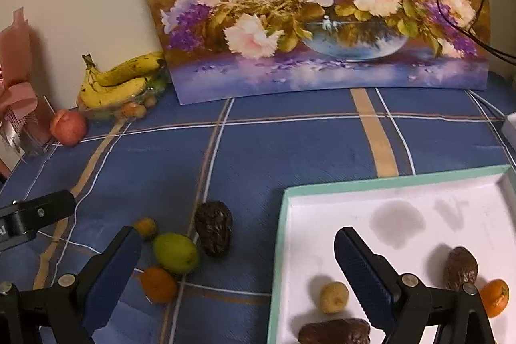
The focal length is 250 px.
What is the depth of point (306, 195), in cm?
22.3
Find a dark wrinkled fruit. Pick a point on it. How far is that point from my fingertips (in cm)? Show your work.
Where the fingertips would meet: at (237, 227), depth: about 12.9 cm
Dark wrinkled fruit: at (214, 232), depth: about 22.1 cm
Forward = object depth - fingertip depth = 22.1 - 12.9 = 9.2 cm
Right of the fingertips: about -2.1 cm
Down from the fingertips: about 3.1 cm
Straight-line distance = sqrt(forward^2 + right^2 + down^2) = sqrt(9.2^2 + (-2.1)^2 + 3.1^2) = 9.9 cm
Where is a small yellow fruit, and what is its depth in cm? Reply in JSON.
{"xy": [334, 296], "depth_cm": 15.4}
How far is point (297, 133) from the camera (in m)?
0.303
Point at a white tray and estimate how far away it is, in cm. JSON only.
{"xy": [397, 205], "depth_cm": 20.3}
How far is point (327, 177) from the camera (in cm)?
24.6
